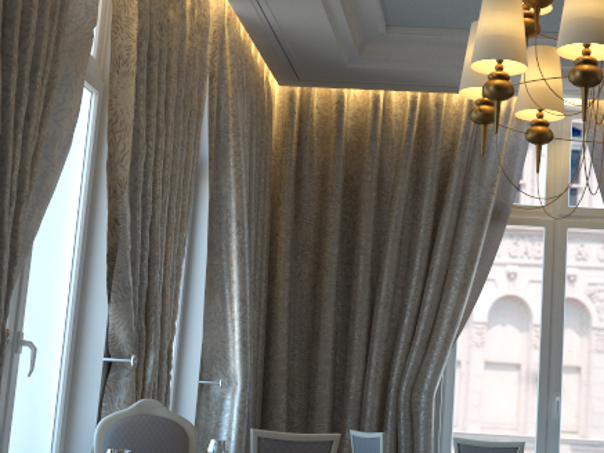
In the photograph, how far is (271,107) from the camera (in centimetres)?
1069

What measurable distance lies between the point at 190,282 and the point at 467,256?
239 cm

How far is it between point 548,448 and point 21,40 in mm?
6791

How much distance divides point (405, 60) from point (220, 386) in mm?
3025

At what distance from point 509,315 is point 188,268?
27.7 ft

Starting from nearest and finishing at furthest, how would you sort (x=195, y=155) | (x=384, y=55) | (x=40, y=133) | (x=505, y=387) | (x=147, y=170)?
(x=40, y=133) → (x=147, y=170) → (x=195, y=155) → (x=384, y=55) → (x=505, y=387)

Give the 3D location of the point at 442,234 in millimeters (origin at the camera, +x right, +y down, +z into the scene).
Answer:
(1211, 66, 10469)

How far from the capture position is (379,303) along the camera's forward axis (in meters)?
10.4

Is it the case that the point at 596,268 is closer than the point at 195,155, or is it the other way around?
the point at 195,155

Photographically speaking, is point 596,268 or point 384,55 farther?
point 596,268

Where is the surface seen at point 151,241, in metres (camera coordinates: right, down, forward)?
(-0.87, 0.08, 7.27)

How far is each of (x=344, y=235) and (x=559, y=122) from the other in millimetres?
2214

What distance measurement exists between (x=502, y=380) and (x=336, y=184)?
722 centimetres

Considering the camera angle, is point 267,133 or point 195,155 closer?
point 195,155

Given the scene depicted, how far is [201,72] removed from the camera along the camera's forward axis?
8369 mm

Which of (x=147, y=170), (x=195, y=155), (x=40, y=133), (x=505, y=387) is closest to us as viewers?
(x=40, y=133)

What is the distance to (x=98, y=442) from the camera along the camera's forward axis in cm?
620

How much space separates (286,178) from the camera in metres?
10.8

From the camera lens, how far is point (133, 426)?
20.5 ft

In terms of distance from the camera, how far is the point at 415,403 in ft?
33.5

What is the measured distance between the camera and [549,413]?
10.6 m

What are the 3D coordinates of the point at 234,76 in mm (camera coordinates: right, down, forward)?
(-497, -1114, 9161)

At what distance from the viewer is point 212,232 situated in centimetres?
930
